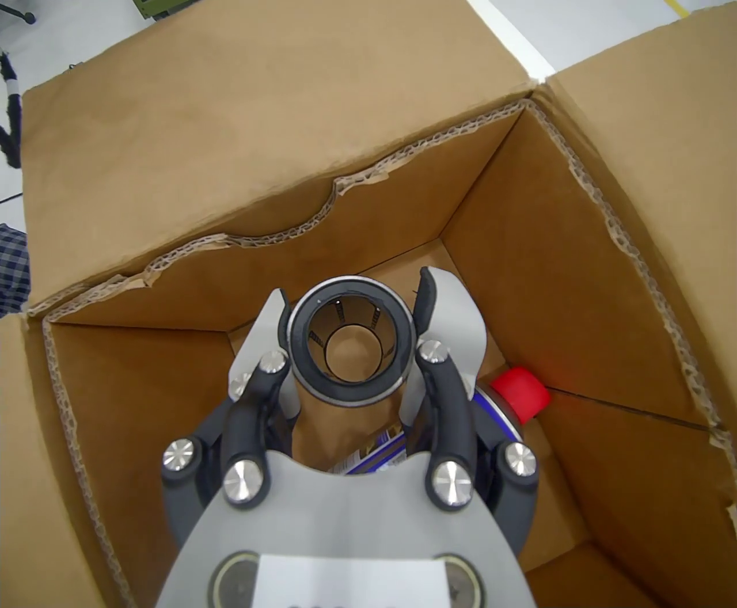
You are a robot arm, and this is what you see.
Query: Estimate the distance from the camera to pixel column 73, row 150. A rough figure will do.
Result: approx. 11 centimetres
Query: How much distance separates the camera from pixel column 580, row 87? A rough figure will do.
Result: approx. 10 centimetres
Query: Let me know the depth of pixel column 433, row 357. A rough figure will do.
Result: approx. 8 centimetres
Query: How far is pixel column 550, row 131 from me, looking through this camera? A rough figure will do.
Result: approx. 10 centimetres
Query: Tell me how far it is between pixel column 265, row 198 and pixel column 550, row 131. A rough figure will do.
Result: approx. 11 centimetres
Query: Is pixel column 265, row 198 located more distant from the camera compared to pixel column 323, row 235? True or false?
Result: false
Query: Looking at this photo, what's the depth of pixel column 261, row 26? A rough figure will do.
Result: approx. 12 centimetres
Query: Measure how far pixel column 73, row 150 and pixel column 261, row 26 are from each other. A rough figure will do.
Result: approx. 10 centimetres
